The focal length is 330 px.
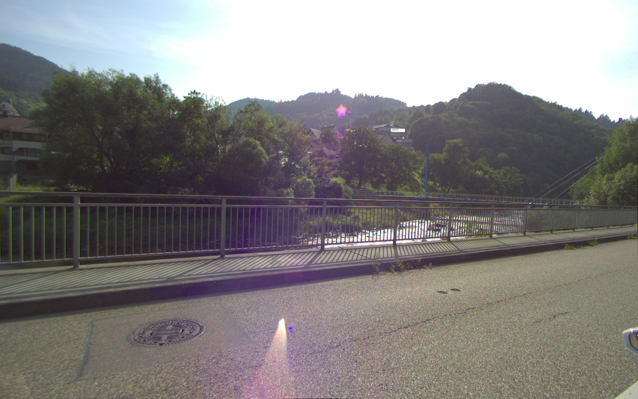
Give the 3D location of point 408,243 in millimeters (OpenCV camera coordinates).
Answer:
(2411, 1093, 9035)

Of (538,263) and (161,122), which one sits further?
(161,122)

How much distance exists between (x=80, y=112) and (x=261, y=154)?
18.7 m

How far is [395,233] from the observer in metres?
9.18

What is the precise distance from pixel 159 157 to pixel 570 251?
4453 cm

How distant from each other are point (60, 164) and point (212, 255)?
38195mm

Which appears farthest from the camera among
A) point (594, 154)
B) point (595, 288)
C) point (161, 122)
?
point (594, 154)

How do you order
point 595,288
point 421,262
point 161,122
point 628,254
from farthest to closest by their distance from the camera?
point 161,122 → point 628,254 → point 421,262 → point 595,288

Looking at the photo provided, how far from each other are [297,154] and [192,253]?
51.4 m

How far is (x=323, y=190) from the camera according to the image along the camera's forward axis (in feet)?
196

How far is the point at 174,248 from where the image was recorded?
620 cm

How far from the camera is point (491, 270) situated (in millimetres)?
6971

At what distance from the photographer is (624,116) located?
5292cm

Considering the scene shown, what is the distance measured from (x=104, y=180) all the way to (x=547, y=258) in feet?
142

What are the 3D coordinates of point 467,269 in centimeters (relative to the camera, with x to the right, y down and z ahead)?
(317, 140, 709)

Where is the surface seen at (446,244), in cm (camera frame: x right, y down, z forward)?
(359, 116, 938)

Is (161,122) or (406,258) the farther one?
(161,122)

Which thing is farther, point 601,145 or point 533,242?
point 601,145

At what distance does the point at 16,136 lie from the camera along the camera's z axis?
5628cm

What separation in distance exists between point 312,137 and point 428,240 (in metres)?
47.1

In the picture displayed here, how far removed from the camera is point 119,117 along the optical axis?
3361 cm

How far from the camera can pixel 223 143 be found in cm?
4538

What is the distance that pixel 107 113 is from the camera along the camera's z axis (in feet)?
109
